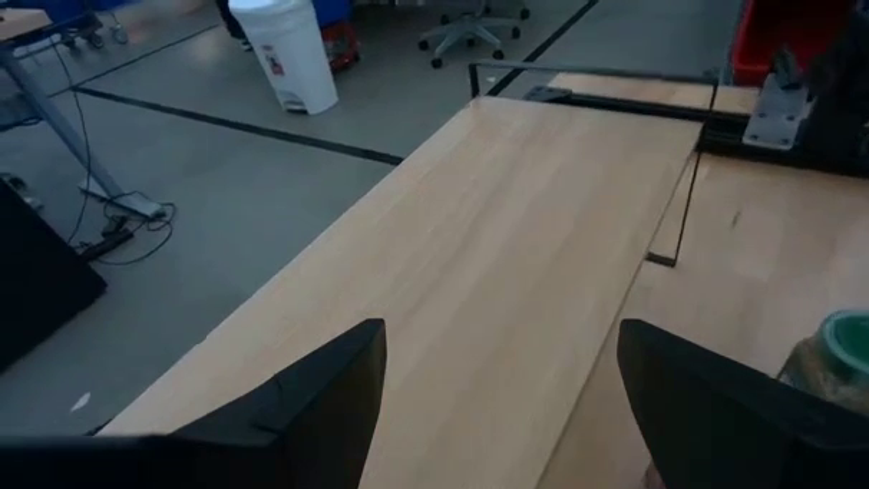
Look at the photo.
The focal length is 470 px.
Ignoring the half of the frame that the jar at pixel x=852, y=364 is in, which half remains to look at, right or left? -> left
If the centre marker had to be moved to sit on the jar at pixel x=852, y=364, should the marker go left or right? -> right
